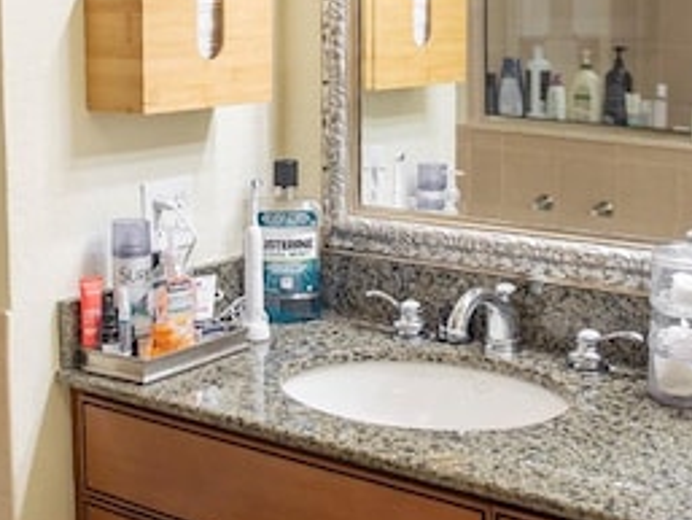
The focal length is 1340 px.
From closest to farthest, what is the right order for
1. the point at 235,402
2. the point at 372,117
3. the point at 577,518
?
the point at 577,518
the point at 235,402
the point at 372,117

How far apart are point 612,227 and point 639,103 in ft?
0.61

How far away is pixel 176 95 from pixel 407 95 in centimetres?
42

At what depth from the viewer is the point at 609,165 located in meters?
1.98

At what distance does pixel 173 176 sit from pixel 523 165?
55 centimetres

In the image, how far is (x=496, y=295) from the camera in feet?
6.70

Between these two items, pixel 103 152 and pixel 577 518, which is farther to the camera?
pixel 103 152

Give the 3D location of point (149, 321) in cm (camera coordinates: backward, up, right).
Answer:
(-194, -9, -28)

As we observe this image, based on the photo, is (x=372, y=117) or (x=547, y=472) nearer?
(x=547, y=472)

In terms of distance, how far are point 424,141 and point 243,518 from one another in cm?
70

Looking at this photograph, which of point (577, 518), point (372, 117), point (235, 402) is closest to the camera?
point (577, 518)

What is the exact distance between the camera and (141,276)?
1967mm

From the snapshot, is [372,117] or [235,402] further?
[372,117]

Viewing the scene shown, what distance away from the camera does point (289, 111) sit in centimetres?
230

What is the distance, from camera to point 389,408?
2.02m

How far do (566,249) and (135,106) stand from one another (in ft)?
2.18

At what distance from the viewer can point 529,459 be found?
5.27ft

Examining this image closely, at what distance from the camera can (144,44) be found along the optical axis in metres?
1.88

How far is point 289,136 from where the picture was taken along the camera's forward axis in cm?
231

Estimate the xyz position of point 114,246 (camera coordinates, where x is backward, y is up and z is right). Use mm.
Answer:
(-1973, 20, -340)

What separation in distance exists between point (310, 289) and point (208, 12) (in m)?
0.49

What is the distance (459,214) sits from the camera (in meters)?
2.14

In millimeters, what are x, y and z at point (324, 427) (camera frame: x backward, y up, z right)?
(-1736, -214, -28)
